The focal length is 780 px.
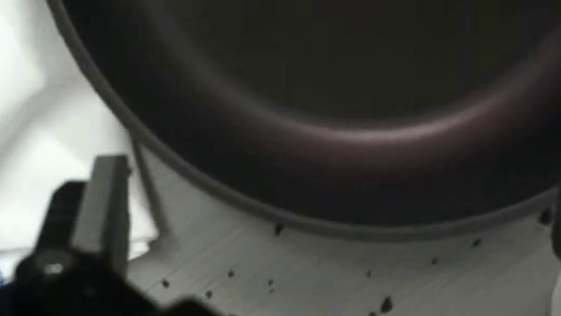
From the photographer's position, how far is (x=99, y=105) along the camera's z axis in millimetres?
362

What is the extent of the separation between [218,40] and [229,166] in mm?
68

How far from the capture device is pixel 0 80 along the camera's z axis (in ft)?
1.17

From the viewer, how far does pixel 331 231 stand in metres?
0.33

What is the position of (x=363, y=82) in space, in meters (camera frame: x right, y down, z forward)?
(0.039, -0.036, 0.379)

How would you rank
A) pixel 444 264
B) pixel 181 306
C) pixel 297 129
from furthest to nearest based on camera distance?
pixel 444 264
pixel 297 129
pixel 181 306

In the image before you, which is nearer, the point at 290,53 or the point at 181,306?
the point at 181,306

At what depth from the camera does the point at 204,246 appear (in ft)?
1.30

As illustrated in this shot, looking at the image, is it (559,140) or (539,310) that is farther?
(539,310)

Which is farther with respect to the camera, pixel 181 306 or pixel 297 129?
pixel 297 129

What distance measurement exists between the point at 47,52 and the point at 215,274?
139 mm

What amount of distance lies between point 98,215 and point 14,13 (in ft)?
0.83

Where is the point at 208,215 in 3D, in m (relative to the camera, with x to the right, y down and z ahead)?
(-0.036, 0.028, 0.393)

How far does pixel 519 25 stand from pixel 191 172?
175mm

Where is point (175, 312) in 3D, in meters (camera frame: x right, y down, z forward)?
(-0.013, 0.019, 0.098)

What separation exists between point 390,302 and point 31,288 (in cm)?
32.5

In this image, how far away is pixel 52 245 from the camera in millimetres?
118

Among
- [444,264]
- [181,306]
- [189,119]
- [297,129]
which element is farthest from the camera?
[444,264]

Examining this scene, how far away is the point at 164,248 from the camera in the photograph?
0.39 meters

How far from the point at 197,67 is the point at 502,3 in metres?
0.15

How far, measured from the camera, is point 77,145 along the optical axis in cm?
36.6

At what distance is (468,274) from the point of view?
16.40 inches

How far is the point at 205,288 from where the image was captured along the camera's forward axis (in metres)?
0.40
